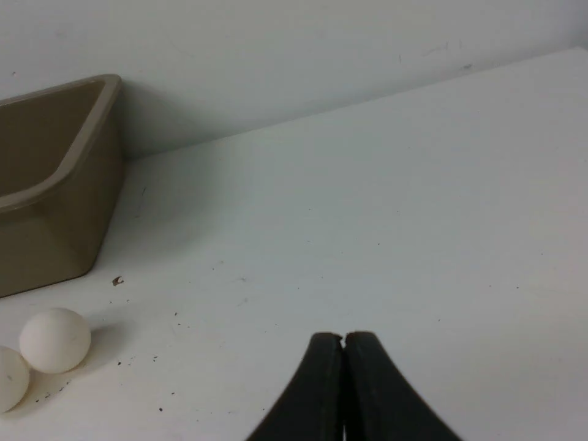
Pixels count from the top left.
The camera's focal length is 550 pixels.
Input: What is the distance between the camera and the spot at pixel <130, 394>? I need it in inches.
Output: 13.0 in
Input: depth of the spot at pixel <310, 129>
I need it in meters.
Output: 0.550 m
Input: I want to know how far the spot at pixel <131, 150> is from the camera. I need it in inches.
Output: 23.5 in
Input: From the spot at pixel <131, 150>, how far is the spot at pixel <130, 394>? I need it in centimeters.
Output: 32.8 cm
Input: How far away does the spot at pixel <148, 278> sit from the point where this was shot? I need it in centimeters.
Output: 41.8 cm
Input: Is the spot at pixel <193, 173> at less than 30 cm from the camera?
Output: no
